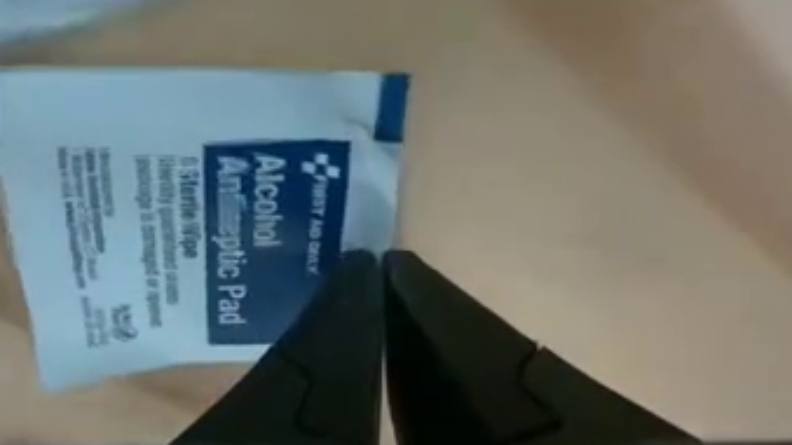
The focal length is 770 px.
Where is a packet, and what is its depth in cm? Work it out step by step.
Position in the image: (200, 179)
Opposite edges: (8, 229), (394, 229)
Size in pixels = 394 − 8 = 386 px
Actual size ≈ 5.4 cm
Distance = focal length × actual size ÷ size in pixels = 770 × 5.4 ÷ 386 = 10.8 cm
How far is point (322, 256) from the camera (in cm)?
11.1
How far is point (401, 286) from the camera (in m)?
0.09
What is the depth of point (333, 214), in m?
0.11
